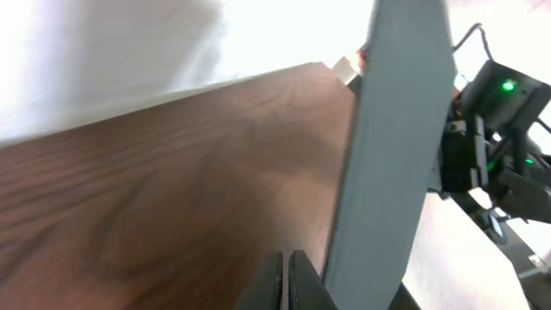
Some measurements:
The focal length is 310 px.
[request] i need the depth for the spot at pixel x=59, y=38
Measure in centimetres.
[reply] 21.6
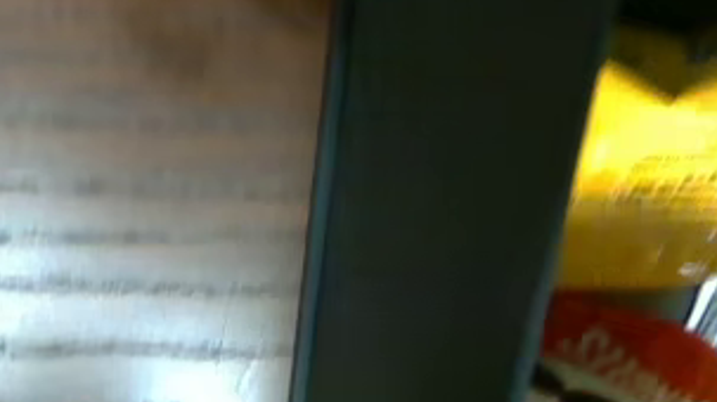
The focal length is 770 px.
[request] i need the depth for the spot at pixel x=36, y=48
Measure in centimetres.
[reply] 13.2
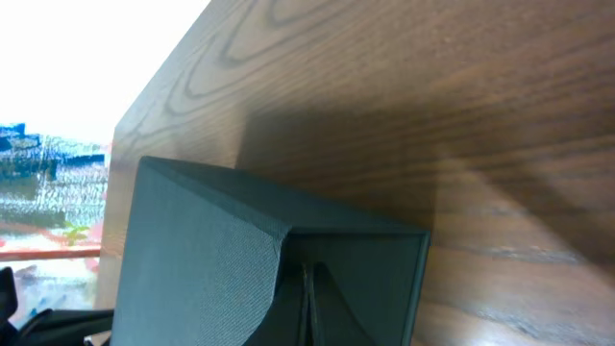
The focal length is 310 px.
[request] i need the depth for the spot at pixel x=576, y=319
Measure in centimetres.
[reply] 10.1
